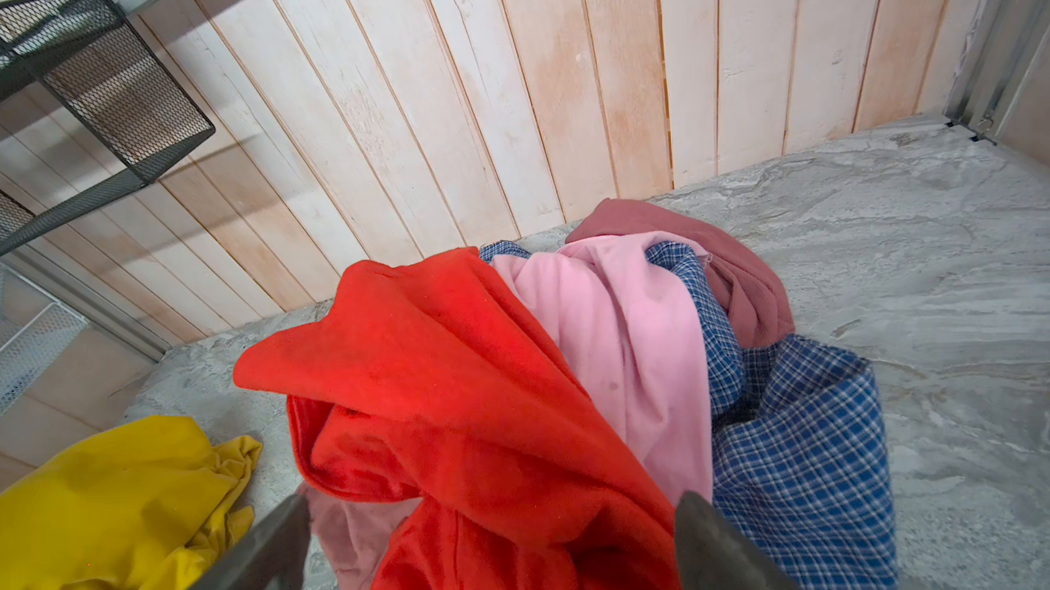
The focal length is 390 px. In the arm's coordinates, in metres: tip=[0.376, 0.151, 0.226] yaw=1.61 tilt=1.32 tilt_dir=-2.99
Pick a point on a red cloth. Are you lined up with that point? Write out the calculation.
Red cloth: at (530, 554)
Spot straight below the gripper: (569, 589)
Error right in the image ≈ -0.013 m
Error up in the image ≈ 0.012 m
Image right, in the arm's axes = (cos(yaw), sin(yaw)) = (cos(1.61), sin(1.61)) = (-0.039, 0.999)
Image up, in the arm's axes = (-sin(yaw), cos(yaw)) = (-0.999, -0.039)
Move = error right · image right + error up · image up = -0.013 · (-0.039, 0.999) + 0.012 · (-0.999, -0.039) = (-0.011, -0.013) m
Target = tip + move = (0.376, 0.151) + (-0.011, -0.013) = (0.365, 0.138) m
Distance to move = √((-0.011)² + (-0.013)²) = 0.017 m
Lined up (within 0.02 m)? 0.017 < 0.02, so yes
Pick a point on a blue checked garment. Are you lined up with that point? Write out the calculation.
Blue checked garment: at (799, 450)
Spot straight below the gripper: (569, 589)
Error right in the image ≈ 0.103 m
Error up in the image ≈ 0.048 m
Image right, in the arm's axes = (cos(yaw), sin(yaw)) = (cos(1.61), sin(1.61)) = (-0.039, 0.999)
Image up, in the arm's axes = (-sin(yaw), cos(yaw)) = (-0.999, -0.039)
Move = error right · image right + error up · image up = 0.103 · (-0.039, 0.999) + 0.048 · (-0.999, -0.039) = (-0.052, 0.101) m
Target = tip + move = (0.376, 0.151) + (-0.052, 0.101) = (0.324, 0.252) m
Distance to move = √((-0.052)² + 0.101²) = 0.114 m
Lined up (within 0.02 m)? 0.114 ≥ 0.02, so no
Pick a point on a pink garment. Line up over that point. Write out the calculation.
Pink garment: at (612, 307)
Spot straight below the gripper: (569, 589)
Error right in the image ≈ 0.044 m
Error up in the image ≈ 0.148 m
Image right, in the arm's axes = (cos(yaw), sin(yaw)) = (cos(1.61), sin(1.61)) = (-0.039, 0.999)
Image up, in the arm's axes = (-sin(yaw), cos(yaw)) = (-0.999, -0.039)
Move = error right · image right + error up · image up = 0.044 · (-0.039, 0.999) + 0.148 · (-0.999, -0.039) = (-0.150, 0.038) m
Target = tip + move = (0.376, 0.151) + (-0.150, 0.038) = (0.226, 0.189) m
Distance to move = √((-0.150)² + 0.038²) = 0.155 m
Lined up before moving (within 0.02 m)? 0.155 ≥ 0.02, so no
